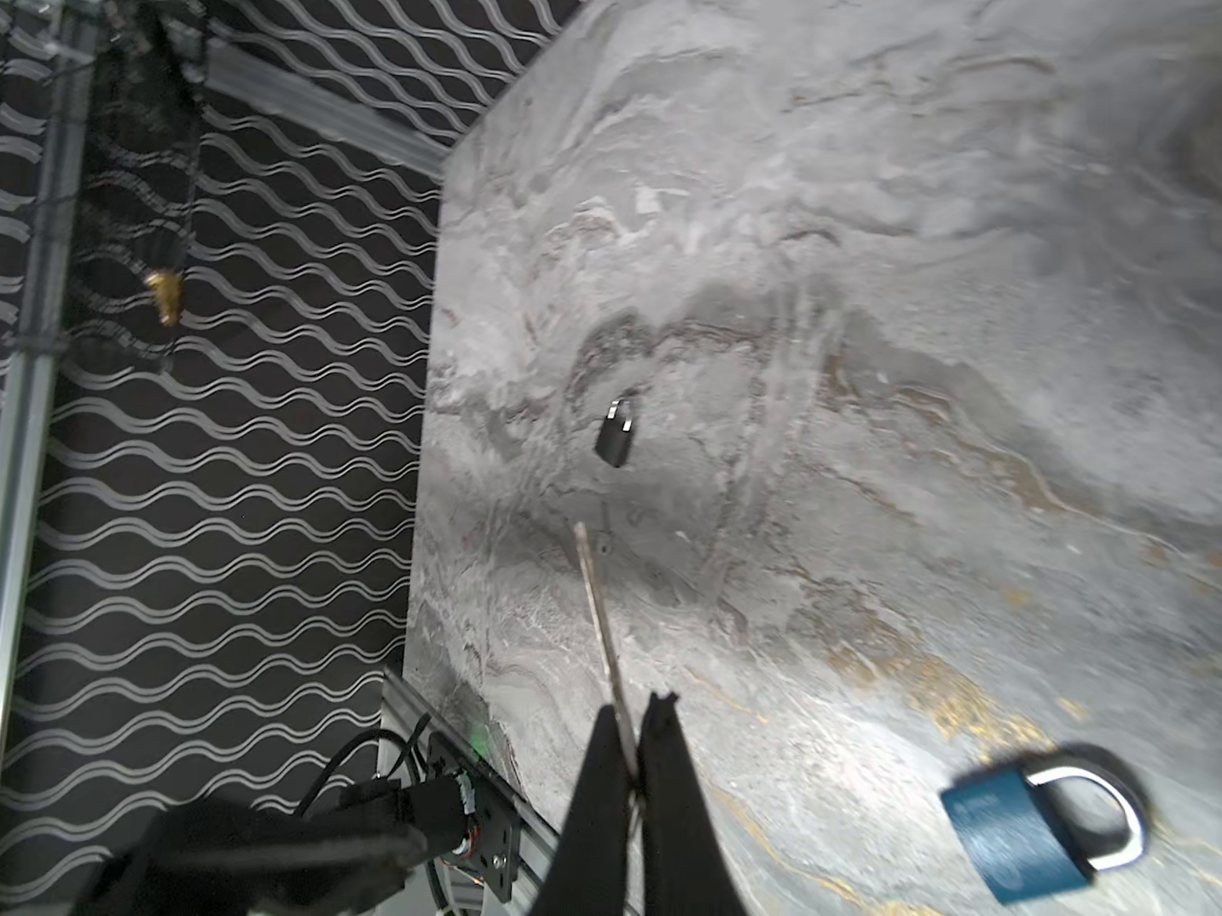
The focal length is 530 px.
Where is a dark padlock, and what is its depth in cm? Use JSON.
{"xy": [615, 439], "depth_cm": 40.6}
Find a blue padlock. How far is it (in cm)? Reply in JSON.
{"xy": [1038, 831], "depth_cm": 19.3}
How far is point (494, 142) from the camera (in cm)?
65.5
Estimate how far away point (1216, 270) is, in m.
0.181
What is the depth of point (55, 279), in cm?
55.0
